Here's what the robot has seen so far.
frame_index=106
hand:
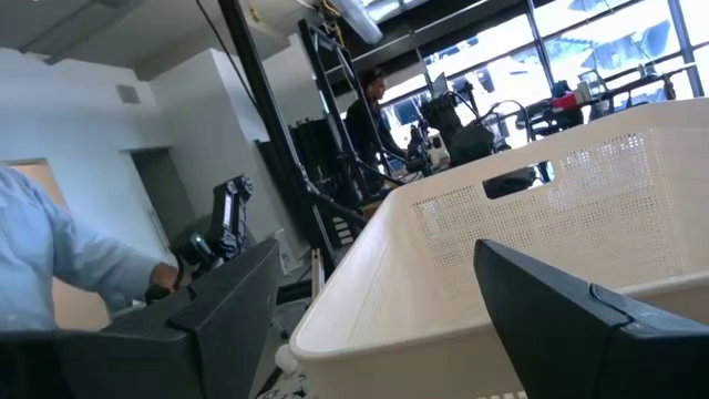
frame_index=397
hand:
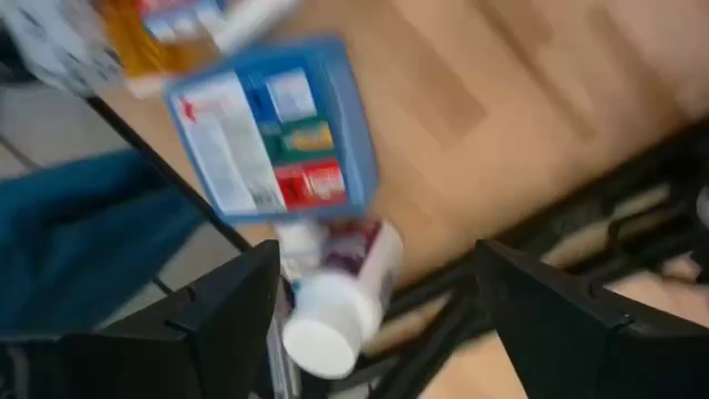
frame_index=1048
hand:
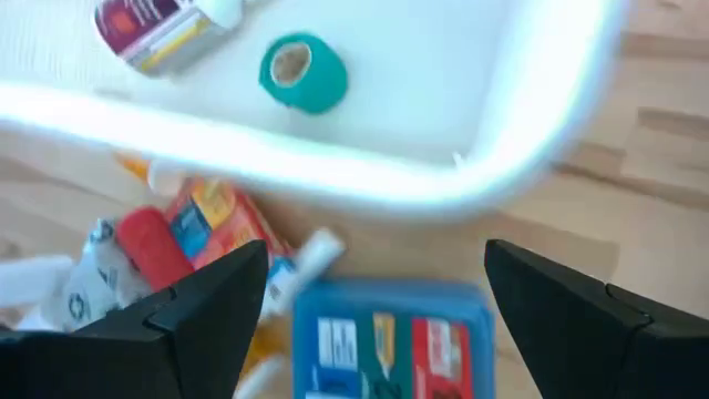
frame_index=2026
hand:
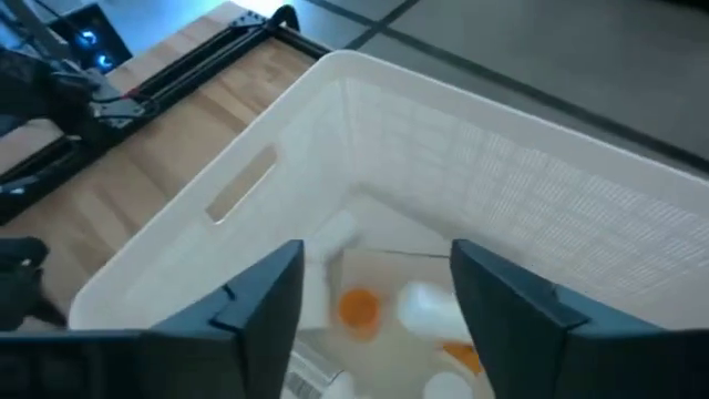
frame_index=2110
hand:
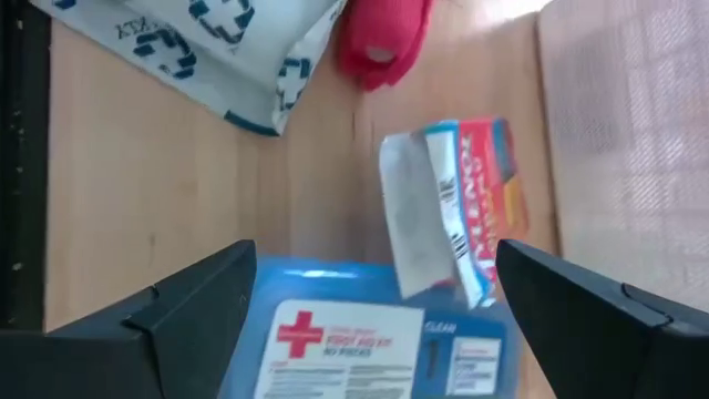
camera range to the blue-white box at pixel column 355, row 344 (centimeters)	14.9
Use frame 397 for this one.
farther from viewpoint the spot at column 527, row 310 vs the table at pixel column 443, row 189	table at pixel column 443, row 189
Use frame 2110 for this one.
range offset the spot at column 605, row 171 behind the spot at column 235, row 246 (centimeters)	14.2
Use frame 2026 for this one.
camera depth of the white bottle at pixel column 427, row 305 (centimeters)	36.4
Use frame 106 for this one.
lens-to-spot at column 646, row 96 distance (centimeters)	310.4
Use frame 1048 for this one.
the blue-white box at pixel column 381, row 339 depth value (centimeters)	23.7
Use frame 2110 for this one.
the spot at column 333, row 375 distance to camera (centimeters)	14.4
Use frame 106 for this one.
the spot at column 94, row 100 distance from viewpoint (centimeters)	349.9
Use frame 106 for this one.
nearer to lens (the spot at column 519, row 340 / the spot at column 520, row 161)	spot at column 519, row 340
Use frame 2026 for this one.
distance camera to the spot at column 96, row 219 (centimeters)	51.5
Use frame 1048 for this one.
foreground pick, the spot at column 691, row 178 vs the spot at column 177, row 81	spot at column 691, row 178
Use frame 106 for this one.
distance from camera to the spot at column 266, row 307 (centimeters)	9.2
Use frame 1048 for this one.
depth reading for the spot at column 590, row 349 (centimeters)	6.8
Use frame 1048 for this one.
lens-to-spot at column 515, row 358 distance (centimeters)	25.1
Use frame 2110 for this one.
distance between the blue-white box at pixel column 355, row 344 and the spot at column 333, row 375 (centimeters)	1.4
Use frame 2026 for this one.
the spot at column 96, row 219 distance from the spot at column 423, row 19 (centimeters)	215.4
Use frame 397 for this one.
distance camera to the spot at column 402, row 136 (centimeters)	28.7
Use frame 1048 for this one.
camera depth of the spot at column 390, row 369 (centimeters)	23.5
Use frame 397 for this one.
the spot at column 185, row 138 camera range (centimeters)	30.2
